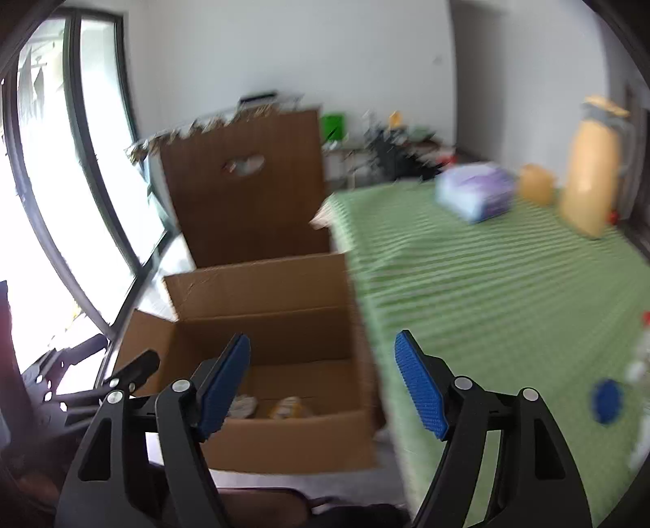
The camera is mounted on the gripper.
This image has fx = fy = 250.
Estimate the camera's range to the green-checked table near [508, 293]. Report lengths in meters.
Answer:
About 0.230 meters
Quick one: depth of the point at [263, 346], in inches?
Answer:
About 16.5 inches
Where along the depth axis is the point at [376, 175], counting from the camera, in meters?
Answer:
About 1.766 meters
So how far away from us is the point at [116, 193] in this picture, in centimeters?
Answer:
About 129.6 centimeters
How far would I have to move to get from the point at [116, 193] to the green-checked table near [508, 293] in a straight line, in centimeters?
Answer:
About 210.5 centimeters
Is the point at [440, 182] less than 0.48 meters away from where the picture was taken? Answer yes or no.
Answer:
Yes
